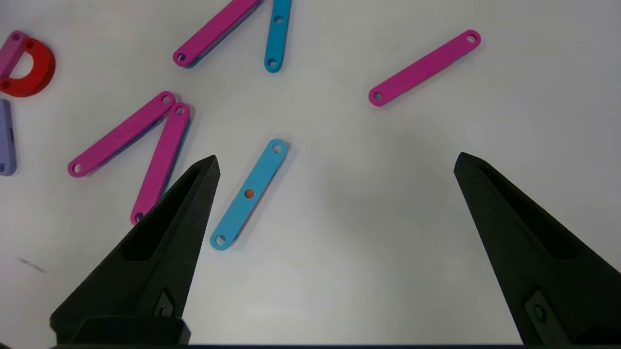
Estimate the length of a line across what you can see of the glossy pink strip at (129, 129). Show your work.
Actual size ≈ 13.0 cm
Edges: (70, 175), (174, 96)
Size in the image = √((174 − 70)² + (175 − 96)²) = 131 px
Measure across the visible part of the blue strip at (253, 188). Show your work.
Actual size ≈ 11.9 cm
Edges: (216, 249), (283, 141)
Size in the image = √((283 − 216)² + (249 − 141)²) = 127 px
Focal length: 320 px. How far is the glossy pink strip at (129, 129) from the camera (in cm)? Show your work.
Distance = focal length × actual size ÷ size in the image = 320 × 13.0 ÷ 131 = 31.8 cm
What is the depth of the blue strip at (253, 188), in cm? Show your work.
Distance = focal length × actual size ÷ size in the image = 320 × 11.9 ÷ 127 = 30.0 cm
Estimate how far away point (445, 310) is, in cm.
28.3
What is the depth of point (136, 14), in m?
0.353
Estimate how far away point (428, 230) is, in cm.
29.6
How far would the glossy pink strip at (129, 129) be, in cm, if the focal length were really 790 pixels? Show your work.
Distance = focal length × actual size ÷ size in the image = 790 × 13.0 ÷ 131 = 78.4 cm
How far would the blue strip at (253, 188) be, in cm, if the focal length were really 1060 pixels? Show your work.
Distance = focal length × actual size ÷ size in the image = 1060 × 11.9 ÷ 127 = 99.3 cm
